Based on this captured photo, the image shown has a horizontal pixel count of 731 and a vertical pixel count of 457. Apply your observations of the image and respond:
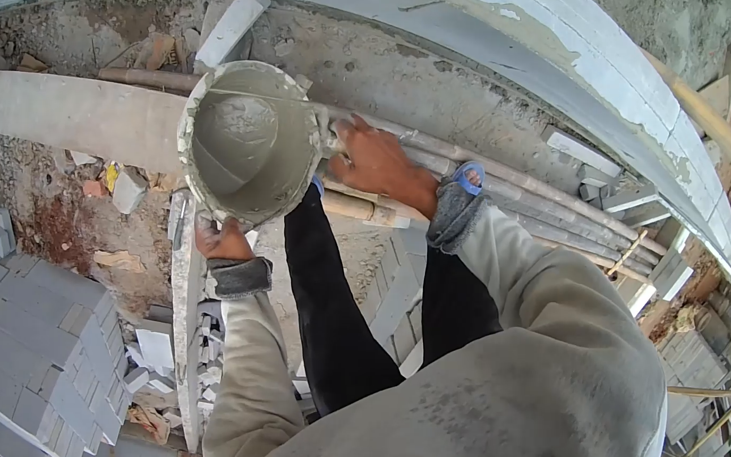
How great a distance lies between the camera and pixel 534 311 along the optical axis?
0.29 metres

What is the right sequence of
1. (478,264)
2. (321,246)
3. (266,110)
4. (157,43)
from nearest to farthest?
(478,264)
(266,110)
(321,246)
(157,43)

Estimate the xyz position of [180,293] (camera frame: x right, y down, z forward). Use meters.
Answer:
(-0.808, 0.285, 1.253)

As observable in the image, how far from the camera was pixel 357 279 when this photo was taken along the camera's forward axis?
1.68 m

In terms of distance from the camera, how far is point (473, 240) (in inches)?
14.95

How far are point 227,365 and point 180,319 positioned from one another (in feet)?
3.98

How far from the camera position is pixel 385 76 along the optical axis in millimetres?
1103

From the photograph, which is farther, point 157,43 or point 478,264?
point 157,43

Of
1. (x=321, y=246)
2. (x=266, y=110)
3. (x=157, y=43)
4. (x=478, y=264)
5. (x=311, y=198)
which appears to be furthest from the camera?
(x=157, y=43)

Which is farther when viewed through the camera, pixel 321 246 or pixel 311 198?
pixel 311 198

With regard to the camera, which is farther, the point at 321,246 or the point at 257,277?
the point at 321,246

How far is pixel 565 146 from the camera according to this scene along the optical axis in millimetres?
1262

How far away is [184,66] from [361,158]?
1044mm

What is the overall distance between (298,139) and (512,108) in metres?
1.03

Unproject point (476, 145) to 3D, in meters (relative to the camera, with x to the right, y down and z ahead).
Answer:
(0.485, -0.361, 1.340)

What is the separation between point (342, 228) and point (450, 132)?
64.4 centimetres

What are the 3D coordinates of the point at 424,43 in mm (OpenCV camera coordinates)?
(181, -550, 851)

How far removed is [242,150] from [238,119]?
0.06m

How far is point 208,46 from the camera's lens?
2.423 feet

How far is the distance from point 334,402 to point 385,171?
0.36 metres

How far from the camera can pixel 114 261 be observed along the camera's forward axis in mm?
1383

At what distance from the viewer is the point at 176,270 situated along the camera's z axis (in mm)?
1202

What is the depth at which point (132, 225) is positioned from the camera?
1.31 metres
